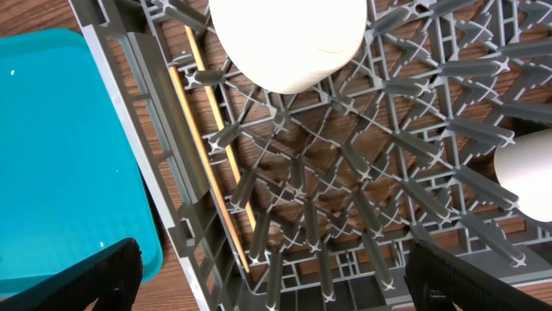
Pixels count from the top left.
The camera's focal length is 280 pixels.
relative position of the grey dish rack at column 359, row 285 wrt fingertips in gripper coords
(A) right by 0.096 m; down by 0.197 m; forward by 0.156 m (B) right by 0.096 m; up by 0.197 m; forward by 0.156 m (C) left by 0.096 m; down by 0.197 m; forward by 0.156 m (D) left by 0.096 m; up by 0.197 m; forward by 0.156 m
A

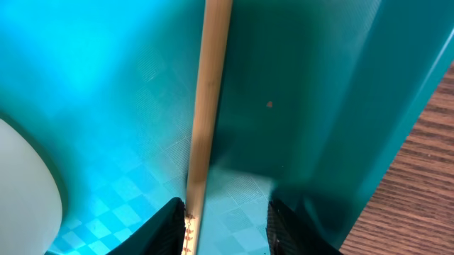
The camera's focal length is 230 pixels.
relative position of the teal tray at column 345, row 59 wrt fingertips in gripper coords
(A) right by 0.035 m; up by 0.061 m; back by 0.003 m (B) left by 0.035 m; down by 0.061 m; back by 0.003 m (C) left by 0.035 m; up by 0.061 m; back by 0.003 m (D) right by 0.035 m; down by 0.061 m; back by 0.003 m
A

